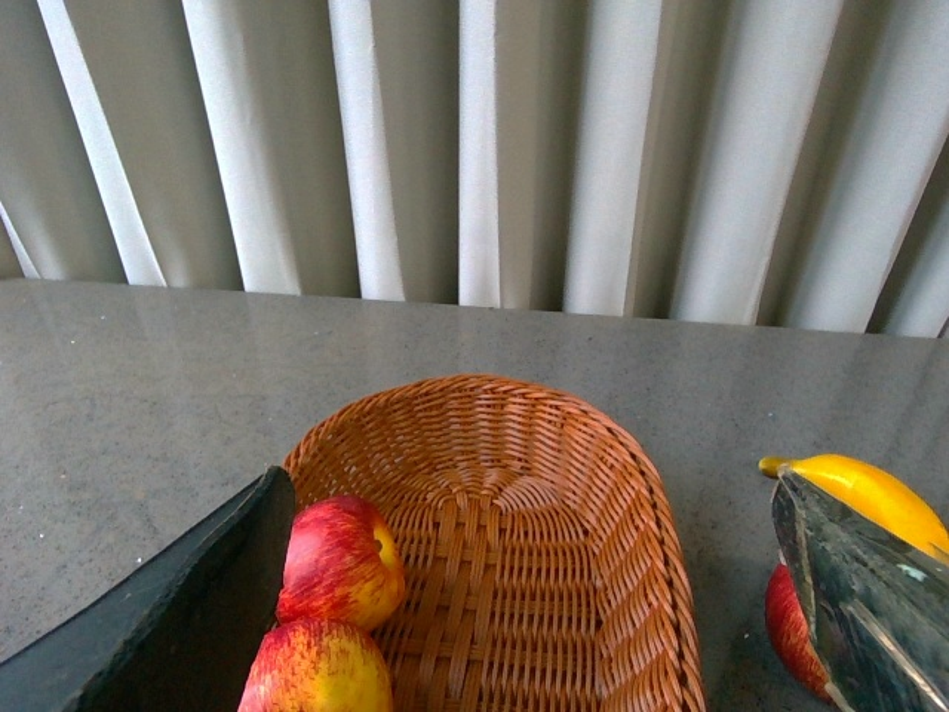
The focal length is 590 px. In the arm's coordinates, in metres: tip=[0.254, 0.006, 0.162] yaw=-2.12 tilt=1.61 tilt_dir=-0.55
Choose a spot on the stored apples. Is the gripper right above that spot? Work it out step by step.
Stored apples: at (344, 561)
Where the gripper would land: below the picture
Gap right in the picture ≈ -0.066 m
Gap up in the picture ≈ 0.124 m
Picture right, in the arm's axes = (cos(yaw), sin(yaw)) = (cos(-2.12), sin(-2.12)) = (-0.522, -0.853)
Picture up, in the arm's axes = (-sin(yaw), cos(yaw)) = (0.853, -0.522)
Move = gap right * picture right + gap up * picture up = -0.066 * (-0.522, -0.853) + 0.124 * (0.853, -0.522) = (0.140, -0.008) m
Target = tip + move = (0.254, 0.006) + (0.140, -0.008) = (0.394, -0.002) m
Distance to move = sqrt(0.140^2 + (-0.008)^2) = 0.140 m
Lined up (within 0.02 m)? 0.140 >= 0.02, so no
